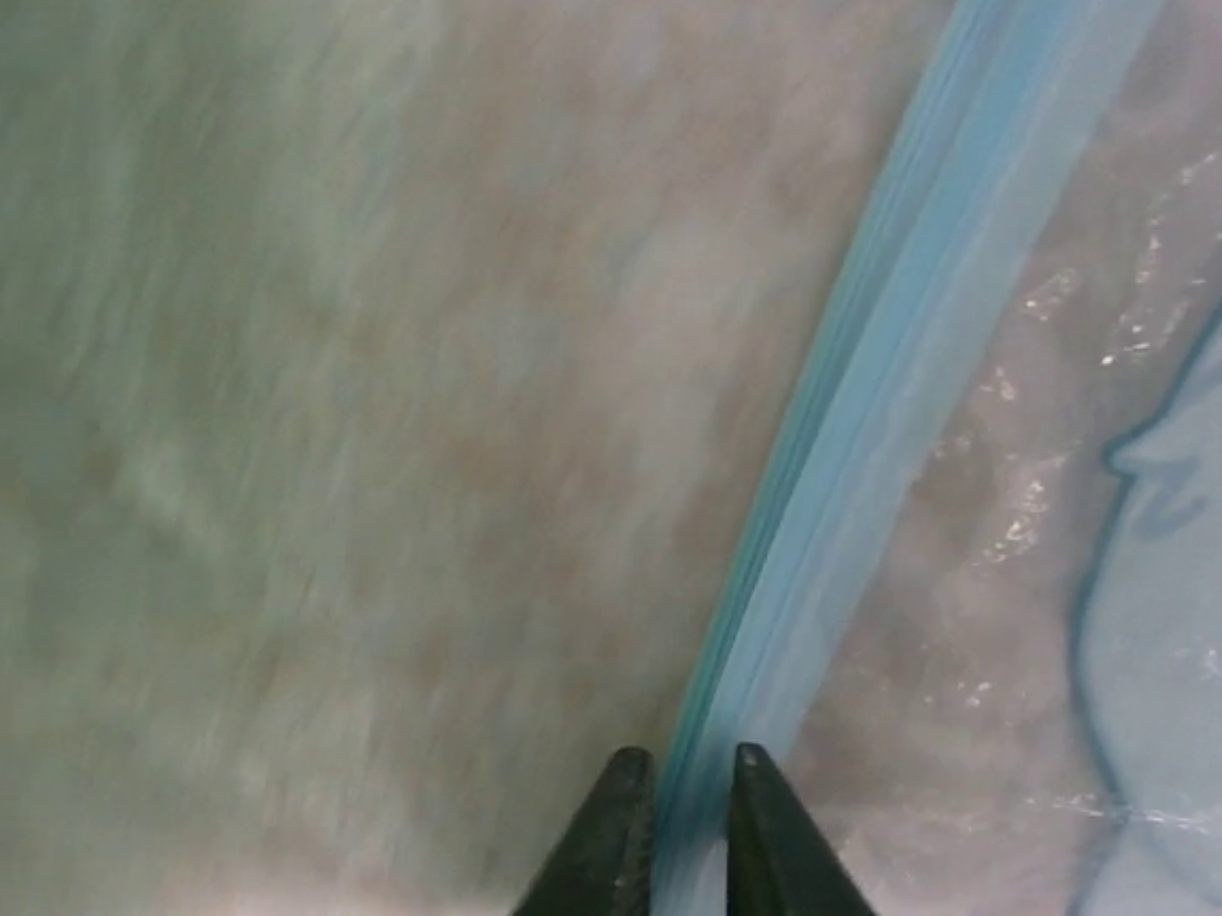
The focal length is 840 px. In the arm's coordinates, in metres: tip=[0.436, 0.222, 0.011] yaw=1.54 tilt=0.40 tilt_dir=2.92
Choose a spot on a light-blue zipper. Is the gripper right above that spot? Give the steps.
Light-blue zipper: pixel (1036, 52)
Where the gripper would land: (689, 780)
Offset right in the picture ≈ 0.040 m
Offset up in the picture ≈ 0.084 m
Picture right, in the arm's axes = (cos(yaw), sin(yaw)) = (cos(1.54), sin(1.54)) = (0.031, 1.000)
Picture up, in the arm's axes = (-sin(yaw), cos(yaw)) = (-1.000, 0.031)
Move = offset right × picture right + offset up × picture up = 0.040 × (0.031, 1.000) + 0.084 × (-1.000, 0.031) = (-0.083, 0.043) m
New position = tip + move = (0.436, 0.222) + (-0.083, 0.043) = (0.353, 0.265) m
Length of the move = √((-0.083)² + 0.043²) = 0.093 m
Lined up (within 0.02 m)? 0.093 ≥ 0.02, so no
